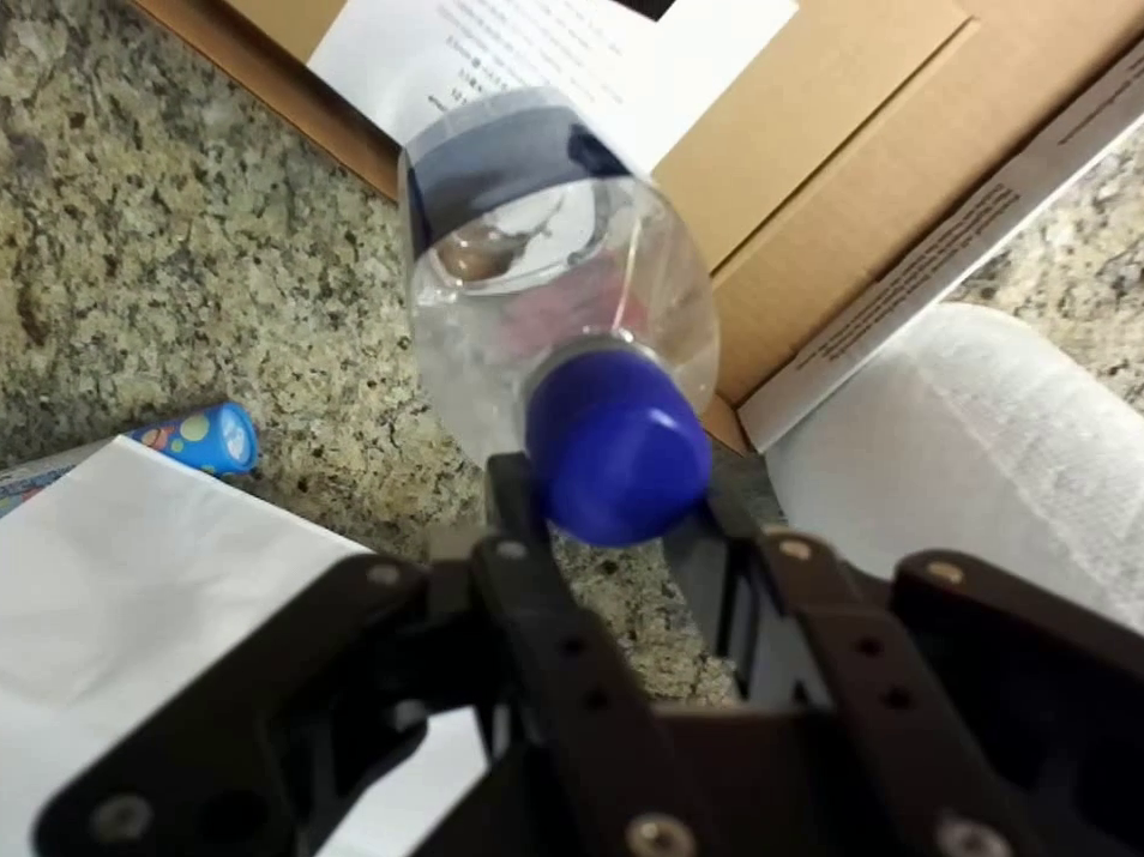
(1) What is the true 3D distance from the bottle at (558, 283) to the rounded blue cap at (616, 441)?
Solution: approx 0.051 m
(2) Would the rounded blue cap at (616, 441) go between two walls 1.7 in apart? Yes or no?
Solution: Yes
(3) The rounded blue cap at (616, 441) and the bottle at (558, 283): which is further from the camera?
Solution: It would be the bottle.
